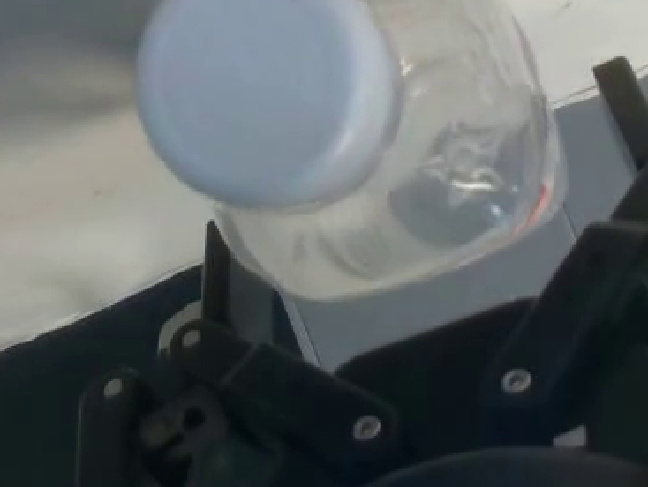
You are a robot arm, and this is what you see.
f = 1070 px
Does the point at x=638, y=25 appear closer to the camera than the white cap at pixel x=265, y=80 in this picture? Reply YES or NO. NO
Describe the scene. A clear plastic container with a pale bluish-white, round lid is near the top of the view. A black gripper with jointed fingers and metal screws reaches around it from below. Behind them are a plain grey area and a pale beige surface.
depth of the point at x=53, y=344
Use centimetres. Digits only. 90.5
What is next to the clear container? The black gripper's fingers are next to the clear container.
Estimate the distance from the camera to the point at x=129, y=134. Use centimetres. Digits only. 29.0
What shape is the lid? Round
